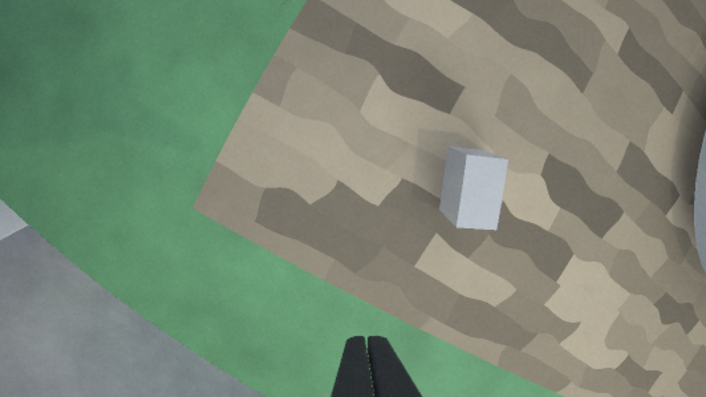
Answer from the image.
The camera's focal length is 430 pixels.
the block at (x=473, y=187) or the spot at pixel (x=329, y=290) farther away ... the spot at pixel (x=329, y=290)
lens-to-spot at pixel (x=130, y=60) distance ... 20.8 cm
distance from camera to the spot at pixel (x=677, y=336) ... 27.8 cm
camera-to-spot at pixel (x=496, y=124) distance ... 22.8 cm
